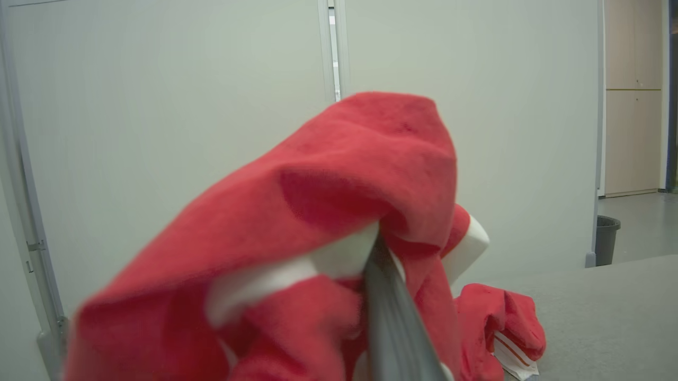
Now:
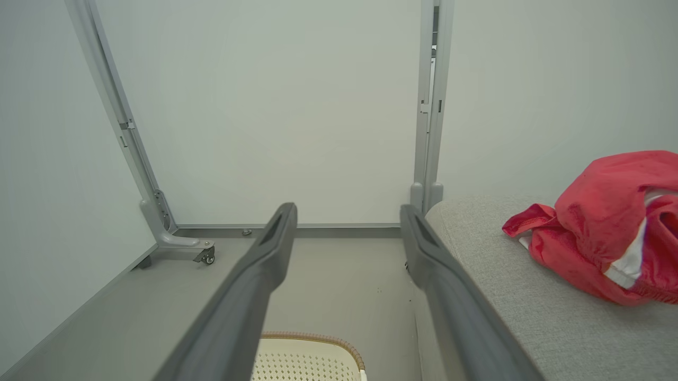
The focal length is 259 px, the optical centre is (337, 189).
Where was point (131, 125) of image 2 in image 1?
[42, 245]
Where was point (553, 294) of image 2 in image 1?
out of view
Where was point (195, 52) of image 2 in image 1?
[125, 175]
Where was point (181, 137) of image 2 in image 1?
[98, 256]
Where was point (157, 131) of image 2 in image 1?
[71, 250]
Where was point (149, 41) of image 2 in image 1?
[77, 164]
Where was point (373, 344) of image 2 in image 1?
out of view
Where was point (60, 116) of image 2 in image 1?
out of view
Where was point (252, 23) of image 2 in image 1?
[184, 150]
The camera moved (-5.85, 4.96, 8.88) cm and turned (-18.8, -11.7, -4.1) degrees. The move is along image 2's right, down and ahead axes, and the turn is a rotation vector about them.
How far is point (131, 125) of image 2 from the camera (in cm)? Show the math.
Match in image 1: (42, 245)
Lens distortion: too large to triangulate
Depth ≈ 85.6 cm
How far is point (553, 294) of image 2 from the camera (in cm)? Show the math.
Match in image 1: out of view, so can't triangulate
Depth ≈ 27.8 cm
